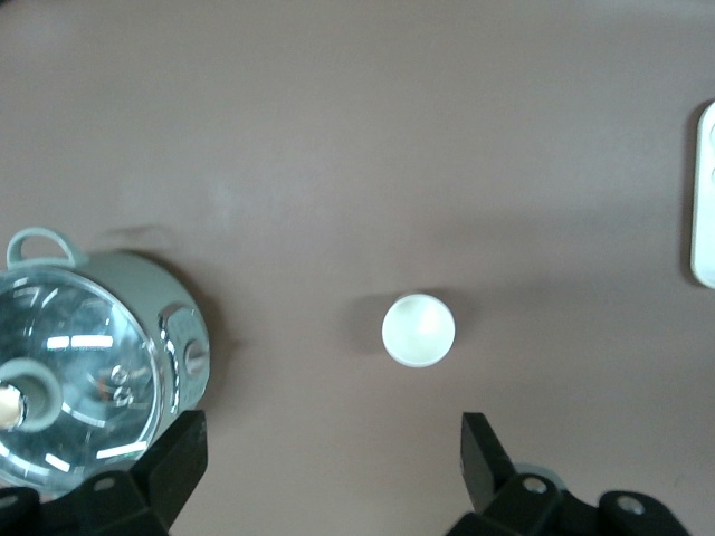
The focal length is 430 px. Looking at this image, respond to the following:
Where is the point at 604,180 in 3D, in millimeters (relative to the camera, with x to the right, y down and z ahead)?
(290, -110, 511)

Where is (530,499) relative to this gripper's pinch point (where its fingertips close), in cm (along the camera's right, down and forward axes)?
(5.0, -0.9, -6.3)

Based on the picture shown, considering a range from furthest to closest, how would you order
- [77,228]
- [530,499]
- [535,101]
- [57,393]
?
[77,228]
[535,101]
[57,393]
[530,499]

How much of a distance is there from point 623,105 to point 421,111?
0.234 m

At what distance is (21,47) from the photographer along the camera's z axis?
52.5 centimetres

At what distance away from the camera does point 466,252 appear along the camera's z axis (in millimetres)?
530

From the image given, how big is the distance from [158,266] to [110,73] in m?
0.242

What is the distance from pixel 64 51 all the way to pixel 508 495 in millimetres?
661

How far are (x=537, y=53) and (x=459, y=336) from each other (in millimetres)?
347

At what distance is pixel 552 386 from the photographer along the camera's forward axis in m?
0.547

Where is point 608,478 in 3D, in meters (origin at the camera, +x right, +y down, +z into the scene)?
(0.322, 0.268, 0.559)

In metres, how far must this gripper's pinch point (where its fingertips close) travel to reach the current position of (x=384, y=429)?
0.428

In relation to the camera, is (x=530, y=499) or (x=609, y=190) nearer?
(x=530, y=499)

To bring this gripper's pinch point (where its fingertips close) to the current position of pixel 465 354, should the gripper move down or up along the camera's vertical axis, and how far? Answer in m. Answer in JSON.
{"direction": "down", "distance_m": 0.041}

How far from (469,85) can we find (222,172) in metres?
0.314

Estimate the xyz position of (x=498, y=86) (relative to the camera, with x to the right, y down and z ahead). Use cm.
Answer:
(16.1, -21.8, 50.3)

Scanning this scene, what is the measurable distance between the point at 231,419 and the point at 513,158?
0.489 metres

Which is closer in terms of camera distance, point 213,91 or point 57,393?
point 57,393

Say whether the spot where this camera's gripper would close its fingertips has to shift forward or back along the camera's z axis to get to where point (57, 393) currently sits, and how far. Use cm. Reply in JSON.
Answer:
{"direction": "forward", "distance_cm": 24.5}

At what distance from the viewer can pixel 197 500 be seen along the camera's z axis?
59.4 cm

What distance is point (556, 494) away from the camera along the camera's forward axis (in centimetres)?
10.2

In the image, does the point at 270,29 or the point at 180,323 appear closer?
the point at 180,323

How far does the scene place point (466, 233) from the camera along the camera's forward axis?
20.76 inches

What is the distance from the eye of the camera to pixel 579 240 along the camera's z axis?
522 millimetres

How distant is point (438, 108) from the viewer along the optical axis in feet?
1.673

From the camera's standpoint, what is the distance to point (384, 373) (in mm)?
556

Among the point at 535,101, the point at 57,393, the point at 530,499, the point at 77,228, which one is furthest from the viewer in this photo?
the point at 77,228
